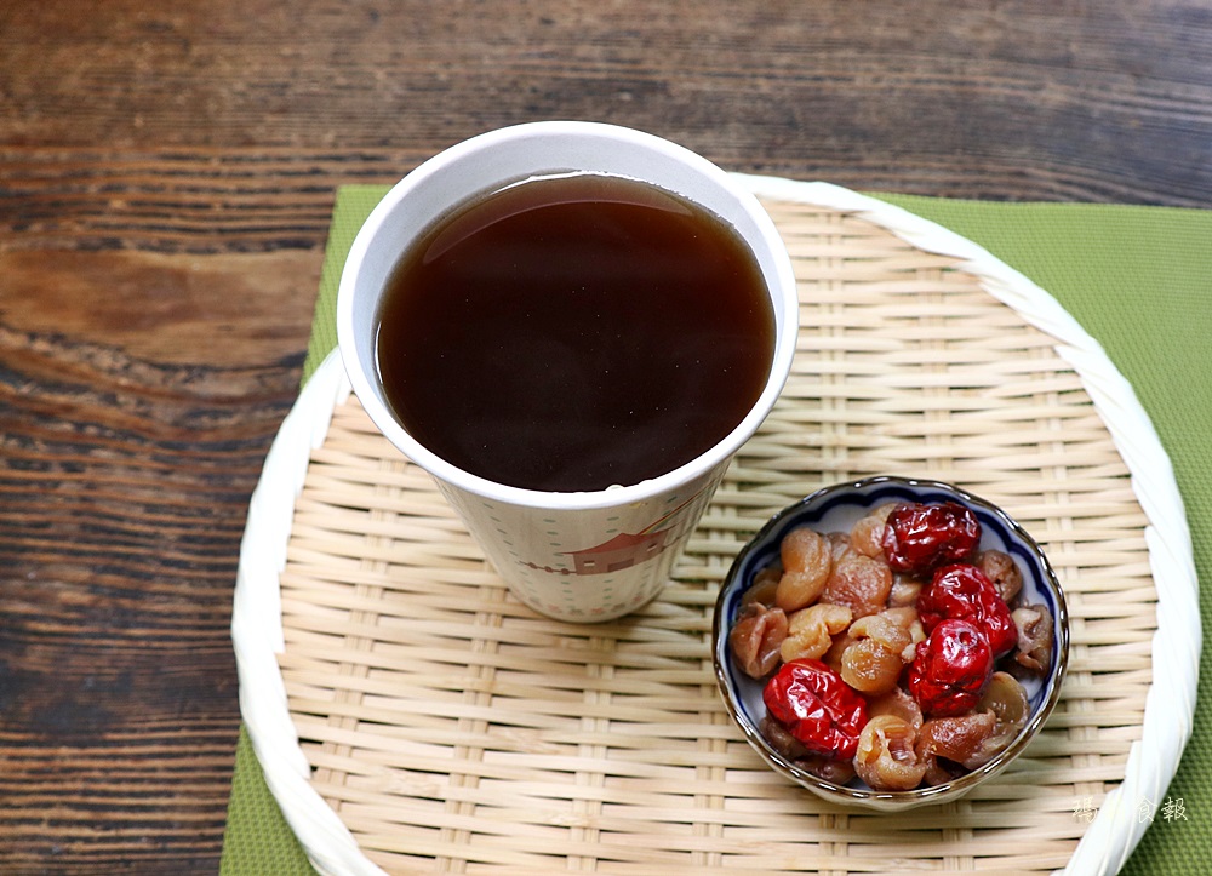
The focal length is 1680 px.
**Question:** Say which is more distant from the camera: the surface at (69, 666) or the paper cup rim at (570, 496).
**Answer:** The surface at (69, 666) sits farther back.

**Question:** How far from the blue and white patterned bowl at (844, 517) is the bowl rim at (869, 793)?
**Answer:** My estimate is 7.2 centimetres.

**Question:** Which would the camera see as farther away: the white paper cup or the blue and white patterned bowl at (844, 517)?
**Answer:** The blue and white patterned bowl, by depth.

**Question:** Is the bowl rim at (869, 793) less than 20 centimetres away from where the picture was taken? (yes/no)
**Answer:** no

